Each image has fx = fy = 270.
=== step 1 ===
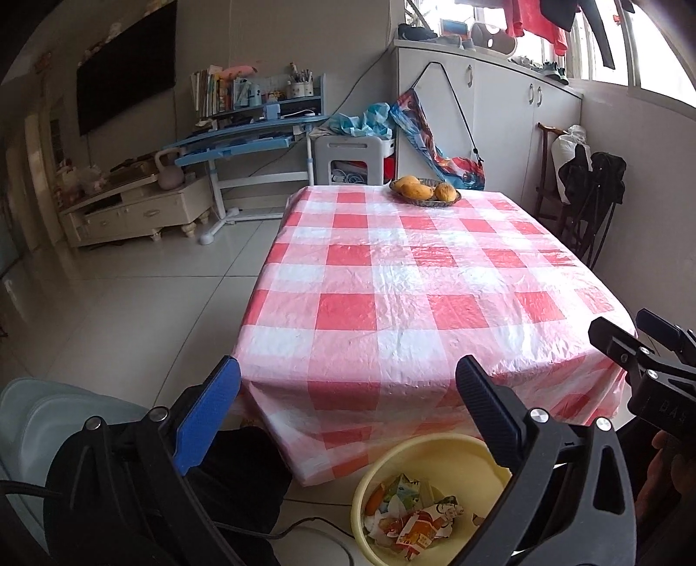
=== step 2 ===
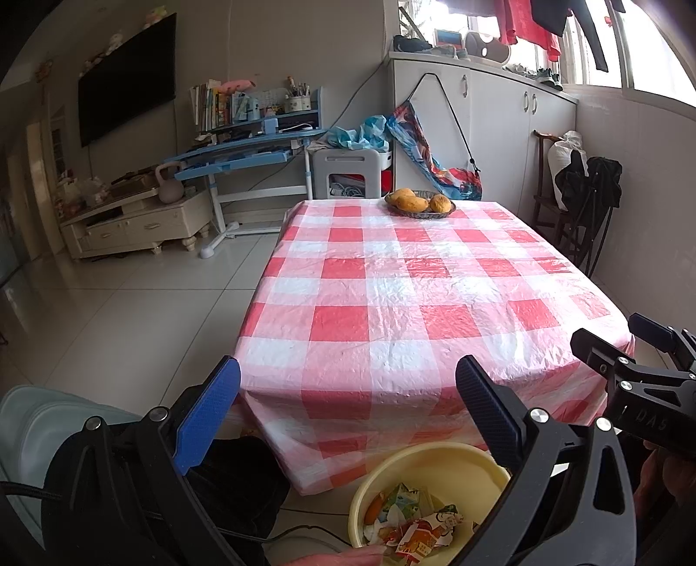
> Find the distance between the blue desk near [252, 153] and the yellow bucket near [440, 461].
Around 47.2 inches.
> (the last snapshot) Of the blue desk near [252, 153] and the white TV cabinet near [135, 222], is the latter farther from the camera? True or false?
True.
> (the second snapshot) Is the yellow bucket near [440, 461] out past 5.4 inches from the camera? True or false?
True.
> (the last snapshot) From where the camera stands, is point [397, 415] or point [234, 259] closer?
Point [397, 415].
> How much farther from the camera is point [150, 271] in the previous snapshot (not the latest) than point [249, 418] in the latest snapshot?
35.2 inches.
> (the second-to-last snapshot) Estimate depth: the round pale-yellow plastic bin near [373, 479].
Around 11.0 inches.
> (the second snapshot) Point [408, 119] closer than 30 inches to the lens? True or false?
False.
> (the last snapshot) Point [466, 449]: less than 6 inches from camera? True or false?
False.
